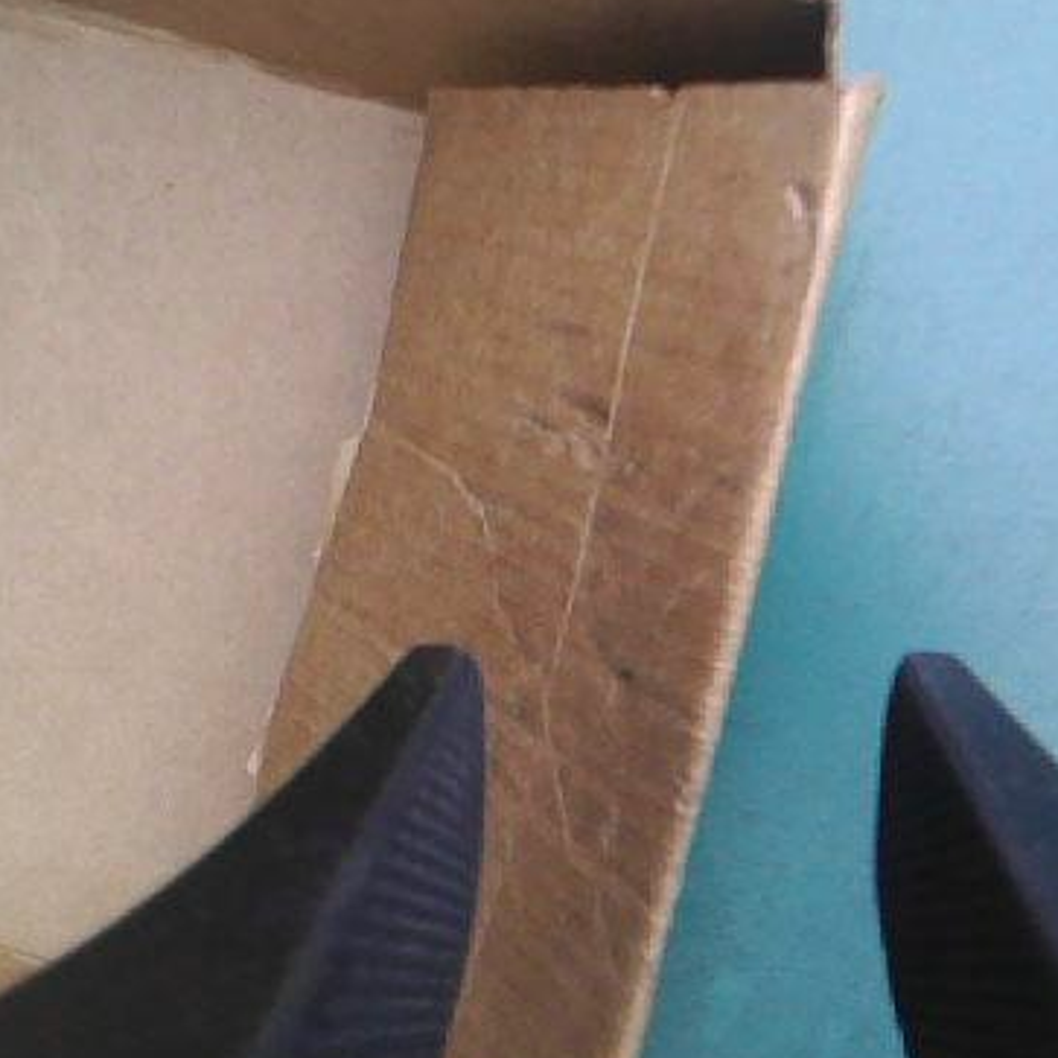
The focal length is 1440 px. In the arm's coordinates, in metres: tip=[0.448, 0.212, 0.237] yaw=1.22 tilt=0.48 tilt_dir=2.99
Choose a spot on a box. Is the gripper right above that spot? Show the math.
Box: at (290, 237)
Going straight down, the gripper lands at: (713, 693)
Gap right in the image ≈ -0.089 m
Gap up in the image ≈ 0.073 m
Image right, in the arm's axes = (cos(yaw), sin(yaw)) = (cos(1.22), sin(1.22)) = (0.344, 0.939)
Image up, in the arm's axes = (-sin(yaw), cos(yaw)) = (-0.939, 0.344)
Move = gap right · image right + gap up · image up = -0.089 · (0.344, 0.939) + 0.073 · (-0.939, 0.344) = (-0.099, -0.058) m
Goal = tip + move = (0.448, 0.212) + (-0.099, -0.058) = (0.349, 0.154) m
Distance to move = √((-0.099)² + (-0.058)²) = 0.115 m
Lined up (within 0.02 m)? 0.115 ≥ 0.02, so no
